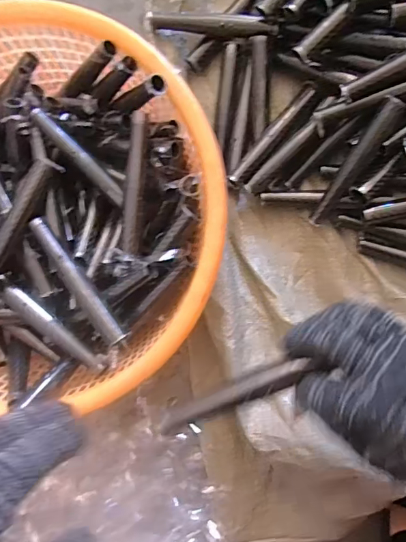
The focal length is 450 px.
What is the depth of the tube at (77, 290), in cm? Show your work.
Edges: (35, 218), (117, 344)
True size ≈ 15.0 cm
Size in the image = √((117 − 35)² + (344 − 218)²) = 150 px
Depth = focal length × true size ÷ size in the image = 450 × 15.0 ÷ 150 = 45.0 cm
